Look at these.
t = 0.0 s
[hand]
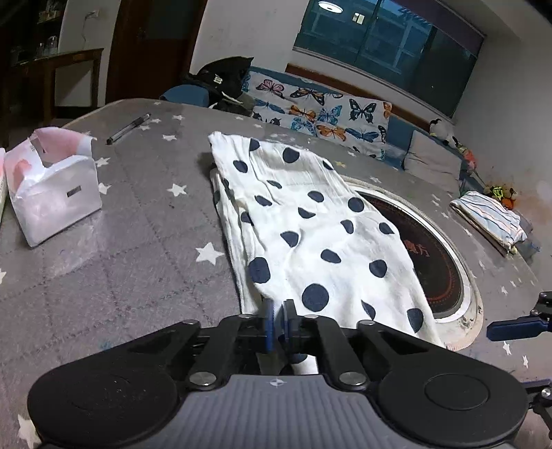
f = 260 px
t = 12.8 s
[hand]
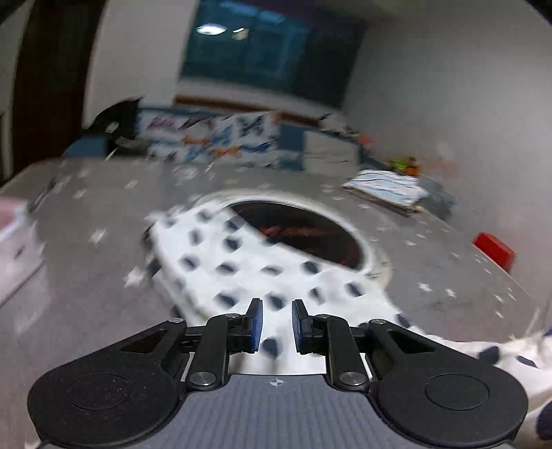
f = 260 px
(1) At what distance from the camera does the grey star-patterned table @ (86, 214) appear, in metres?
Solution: 0.28 meters
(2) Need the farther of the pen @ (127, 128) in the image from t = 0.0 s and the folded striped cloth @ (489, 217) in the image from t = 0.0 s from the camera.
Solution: the folded striped cloth
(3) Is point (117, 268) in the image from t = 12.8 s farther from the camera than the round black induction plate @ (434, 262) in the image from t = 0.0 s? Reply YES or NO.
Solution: NO
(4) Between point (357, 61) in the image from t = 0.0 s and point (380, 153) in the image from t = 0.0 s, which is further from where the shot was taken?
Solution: point (357, 61) in the image from t = 0.0 s
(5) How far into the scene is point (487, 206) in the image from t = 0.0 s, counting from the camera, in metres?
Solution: 0.52 meters
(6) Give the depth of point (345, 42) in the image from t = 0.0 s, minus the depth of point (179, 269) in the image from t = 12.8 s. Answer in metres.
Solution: 1.78 meters
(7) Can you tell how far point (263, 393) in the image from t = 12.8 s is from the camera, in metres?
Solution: 0.05 meters
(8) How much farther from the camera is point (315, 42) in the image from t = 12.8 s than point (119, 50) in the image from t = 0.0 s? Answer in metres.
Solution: 0.78 meters
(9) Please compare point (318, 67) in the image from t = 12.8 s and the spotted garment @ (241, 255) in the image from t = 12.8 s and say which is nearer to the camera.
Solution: the spotted garment @ (241, 255) in the image from t = 12.8 s
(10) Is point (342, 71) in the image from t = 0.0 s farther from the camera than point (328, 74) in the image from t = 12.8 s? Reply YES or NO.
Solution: NO
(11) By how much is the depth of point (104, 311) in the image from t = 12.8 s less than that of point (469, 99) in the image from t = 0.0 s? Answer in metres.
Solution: 1.83 meters
